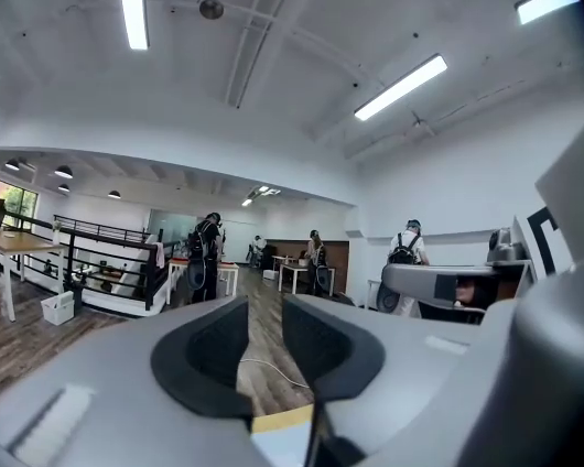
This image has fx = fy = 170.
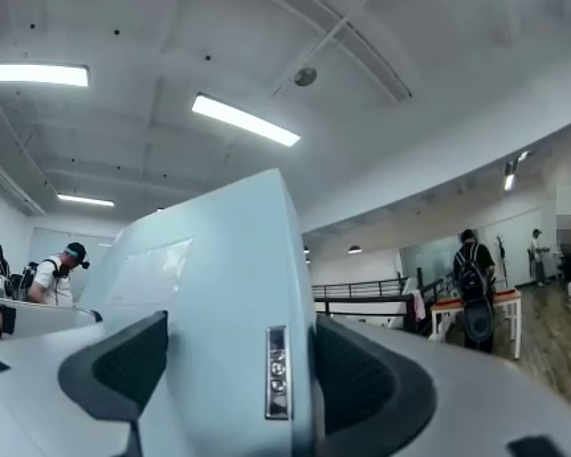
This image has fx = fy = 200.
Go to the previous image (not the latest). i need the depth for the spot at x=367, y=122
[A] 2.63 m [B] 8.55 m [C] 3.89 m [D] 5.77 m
[A] 2.63 m
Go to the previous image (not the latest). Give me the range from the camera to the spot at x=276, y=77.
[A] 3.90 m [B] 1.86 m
[B] 1.86 m
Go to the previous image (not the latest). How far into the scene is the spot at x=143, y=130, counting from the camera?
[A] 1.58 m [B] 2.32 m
[A] 1.58 m
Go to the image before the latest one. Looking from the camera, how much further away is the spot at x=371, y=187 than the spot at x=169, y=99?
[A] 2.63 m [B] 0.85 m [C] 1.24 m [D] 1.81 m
[D] 1.81 m
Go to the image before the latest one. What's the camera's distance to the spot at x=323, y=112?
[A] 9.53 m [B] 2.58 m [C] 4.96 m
[B] 2.58 m
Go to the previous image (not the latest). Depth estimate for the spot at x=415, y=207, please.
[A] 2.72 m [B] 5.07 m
[A] 2.72 m
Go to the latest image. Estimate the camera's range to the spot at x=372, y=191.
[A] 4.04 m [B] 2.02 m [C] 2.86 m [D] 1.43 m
[C] 2.86 m
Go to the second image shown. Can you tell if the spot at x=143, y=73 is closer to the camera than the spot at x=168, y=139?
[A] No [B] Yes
[B] Yes
